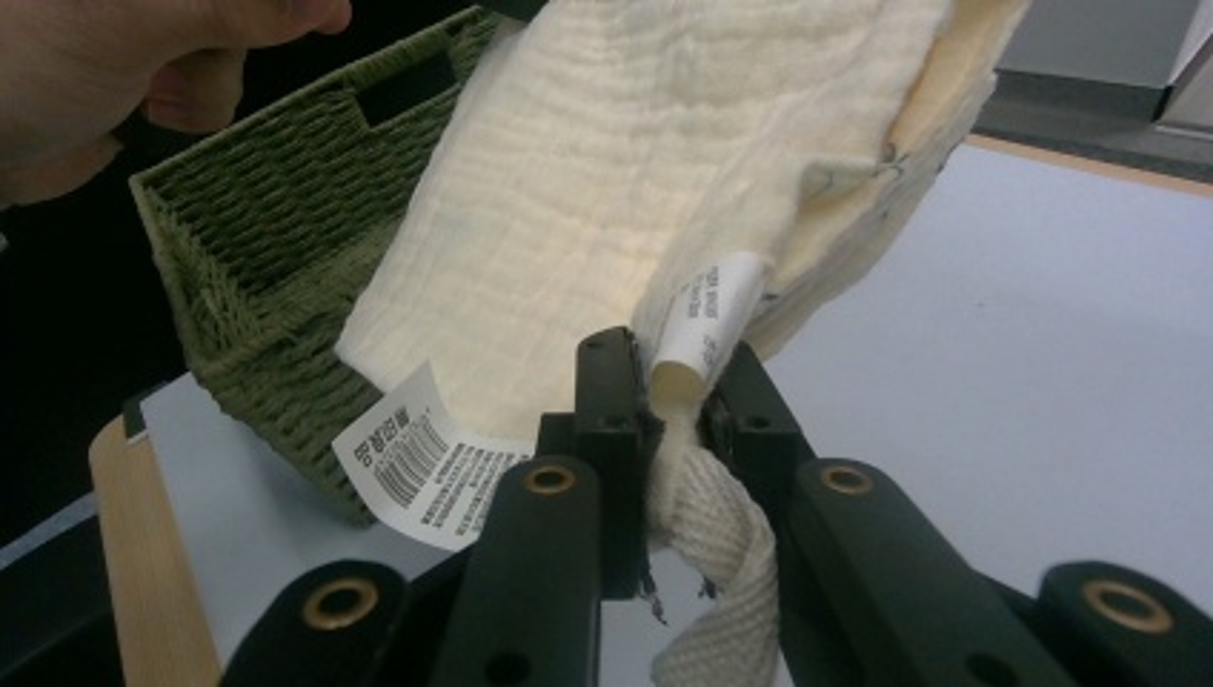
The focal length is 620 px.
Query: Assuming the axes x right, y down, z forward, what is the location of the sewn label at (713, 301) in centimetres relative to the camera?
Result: (1.7, -0.7, 9.5)
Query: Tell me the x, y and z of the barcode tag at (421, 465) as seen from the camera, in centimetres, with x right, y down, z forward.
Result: (-4.0, 2.7, 13.8)
